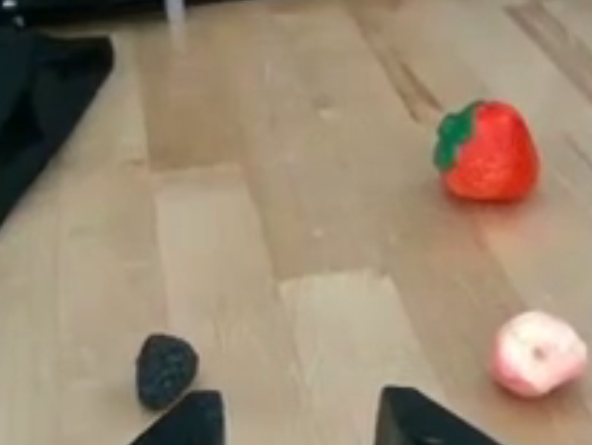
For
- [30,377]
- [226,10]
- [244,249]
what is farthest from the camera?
[226,10]

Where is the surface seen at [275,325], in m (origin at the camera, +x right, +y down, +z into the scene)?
(-0.009, 0.041, 0.376)

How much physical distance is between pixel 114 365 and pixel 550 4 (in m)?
0.399

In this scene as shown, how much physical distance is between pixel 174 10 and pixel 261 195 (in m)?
0.219

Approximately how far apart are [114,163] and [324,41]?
0.172 metres

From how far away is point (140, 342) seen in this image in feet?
1.212

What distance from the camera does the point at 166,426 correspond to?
9.2cm

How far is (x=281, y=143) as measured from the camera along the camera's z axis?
1.608ft

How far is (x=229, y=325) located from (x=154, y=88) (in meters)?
0.214

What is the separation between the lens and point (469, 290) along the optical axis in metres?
0.389

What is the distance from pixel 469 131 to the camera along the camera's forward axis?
1.384ft

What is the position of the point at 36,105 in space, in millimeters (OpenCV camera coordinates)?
(-140, -63, 496)

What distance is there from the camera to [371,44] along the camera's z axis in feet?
1.898

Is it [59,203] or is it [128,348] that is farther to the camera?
[59,203]

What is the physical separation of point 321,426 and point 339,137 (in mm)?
200

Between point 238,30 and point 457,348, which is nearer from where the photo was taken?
point 457,348

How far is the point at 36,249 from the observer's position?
1.382 ft

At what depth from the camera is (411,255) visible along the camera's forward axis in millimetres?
410

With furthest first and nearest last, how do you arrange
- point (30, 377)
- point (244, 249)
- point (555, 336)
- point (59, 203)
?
point (59, 203), point (244, 249), point (30, 377), point (555, 336)

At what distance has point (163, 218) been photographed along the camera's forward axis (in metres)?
0.440

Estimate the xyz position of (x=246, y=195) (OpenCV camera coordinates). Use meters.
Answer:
(-0.025, -0.013, 0.453)

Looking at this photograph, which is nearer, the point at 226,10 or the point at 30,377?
the point at 30,377

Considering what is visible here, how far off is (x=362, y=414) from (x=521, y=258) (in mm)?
114
